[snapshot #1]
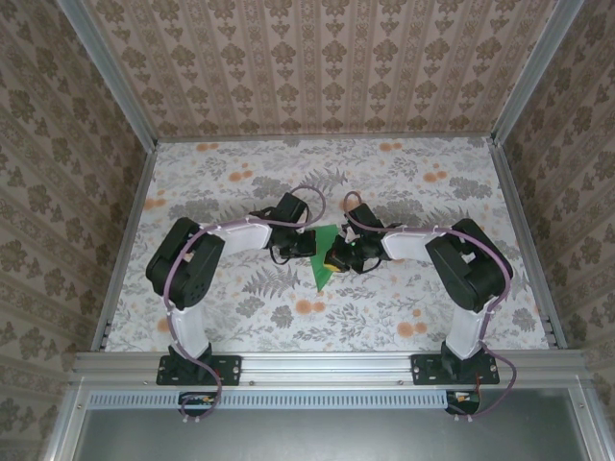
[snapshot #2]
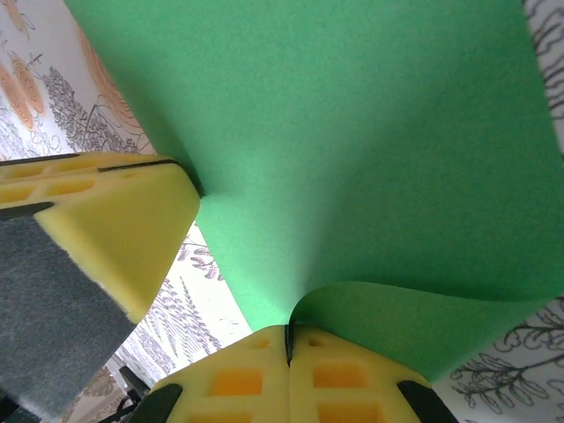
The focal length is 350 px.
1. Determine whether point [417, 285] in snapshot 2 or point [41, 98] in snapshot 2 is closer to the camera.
Point [417, 285] in snapshot 2.
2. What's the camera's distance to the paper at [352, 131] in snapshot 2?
59 mm.
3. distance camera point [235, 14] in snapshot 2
64 mm.
